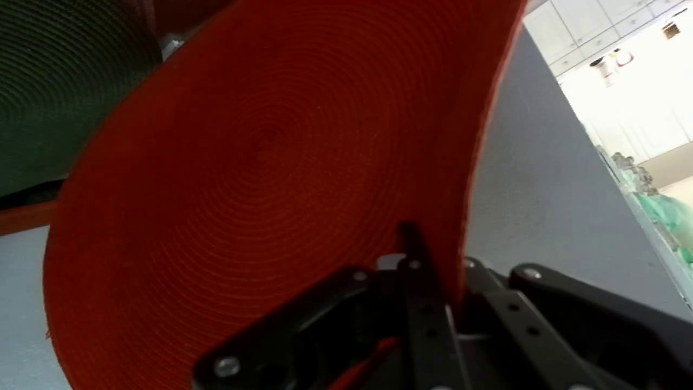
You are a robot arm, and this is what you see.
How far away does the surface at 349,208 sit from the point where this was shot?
Maybe 0.188 metres.
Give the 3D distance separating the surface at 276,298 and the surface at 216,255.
About 0.043 metres.
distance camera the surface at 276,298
Its depth is about 0.191 metres.
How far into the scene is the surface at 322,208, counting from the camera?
About 0.194 metres from the camera.
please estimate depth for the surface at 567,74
Depth: 4.111 metres.
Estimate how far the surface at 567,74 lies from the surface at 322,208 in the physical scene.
4.703 metres or so.
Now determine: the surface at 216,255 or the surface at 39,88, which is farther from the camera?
The surface at 39,88 is the more distant one.
